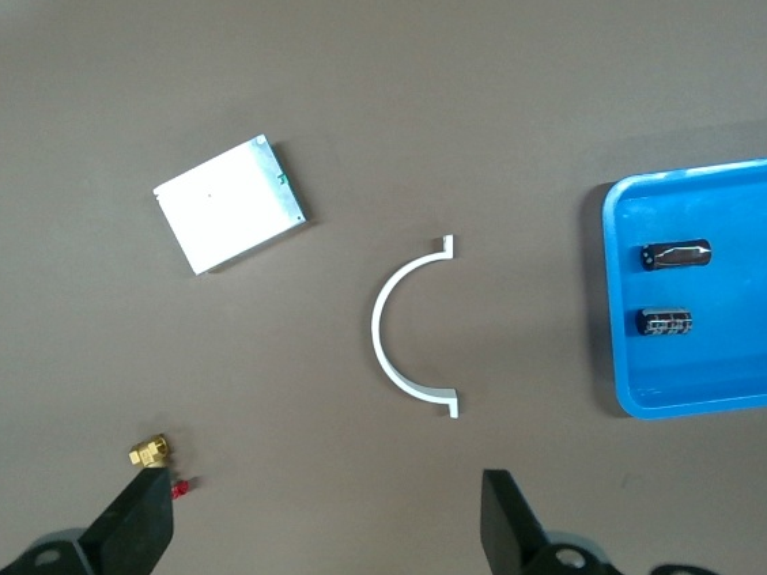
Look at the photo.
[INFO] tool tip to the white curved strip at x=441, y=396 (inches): 16.8
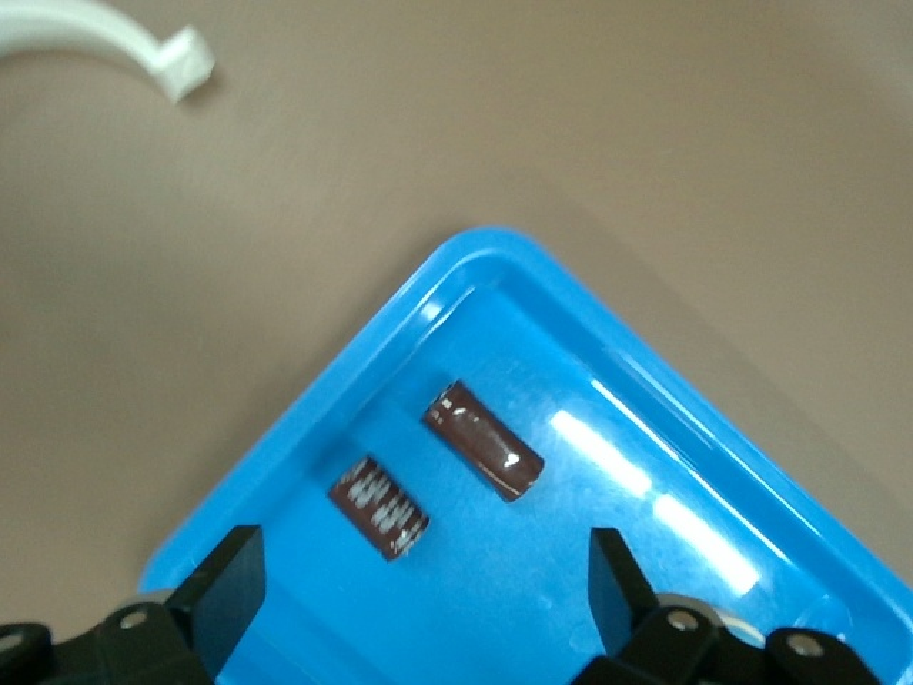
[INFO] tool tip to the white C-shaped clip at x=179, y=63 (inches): 10.4
